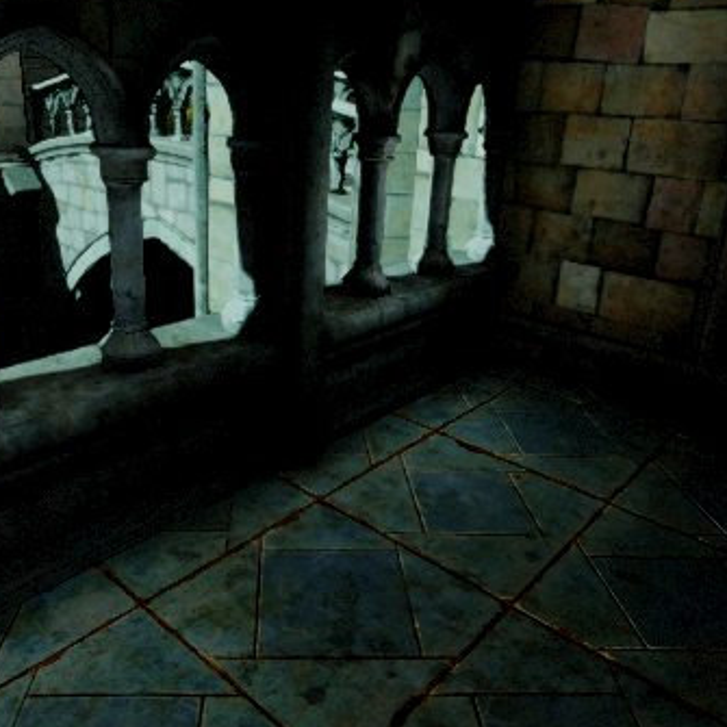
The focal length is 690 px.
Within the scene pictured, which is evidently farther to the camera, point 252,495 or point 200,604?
point 252,495

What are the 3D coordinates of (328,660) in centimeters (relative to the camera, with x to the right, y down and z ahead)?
(-18, 139, 339)

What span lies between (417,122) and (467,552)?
4872 millimetres

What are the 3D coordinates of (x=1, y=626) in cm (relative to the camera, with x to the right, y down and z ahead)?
(-178, 128, 339)

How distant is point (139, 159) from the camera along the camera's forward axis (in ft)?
11.6

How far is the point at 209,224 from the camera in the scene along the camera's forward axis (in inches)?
187

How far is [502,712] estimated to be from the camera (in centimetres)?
322

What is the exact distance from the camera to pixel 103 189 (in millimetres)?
12081

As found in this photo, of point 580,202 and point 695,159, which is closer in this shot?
point 695,159

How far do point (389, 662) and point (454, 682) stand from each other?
12.1 inches

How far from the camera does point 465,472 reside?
507 cm

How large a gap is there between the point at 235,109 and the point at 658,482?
3860 mm

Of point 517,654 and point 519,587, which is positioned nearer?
point 517,654

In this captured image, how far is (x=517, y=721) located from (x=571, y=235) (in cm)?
467

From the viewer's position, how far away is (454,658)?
3477 mm

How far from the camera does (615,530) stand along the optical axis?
4.56m

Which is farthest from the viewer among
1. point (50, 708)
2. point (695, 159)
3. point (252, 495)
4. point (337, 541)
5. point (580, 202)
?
point (580, 202)

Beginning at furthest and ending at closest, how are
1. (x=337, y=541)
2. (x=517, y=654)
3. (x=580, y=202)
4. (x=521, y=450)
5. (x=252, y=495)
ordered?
(x=580, y=202) → (x=521, y=450) → (x=252, y=495) → (x=337, y=541) → (x=517, y=654)

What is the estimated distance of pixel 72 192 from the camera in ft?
41.9

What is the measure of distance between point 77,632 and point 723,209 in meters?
5.51

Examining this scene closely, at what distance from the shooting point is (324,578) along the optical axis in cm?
392

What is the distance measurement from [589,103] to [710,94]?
0.98 meters

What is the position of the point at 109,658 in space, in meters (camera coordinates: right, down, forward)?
(-1.19, 1.37, 3.28)
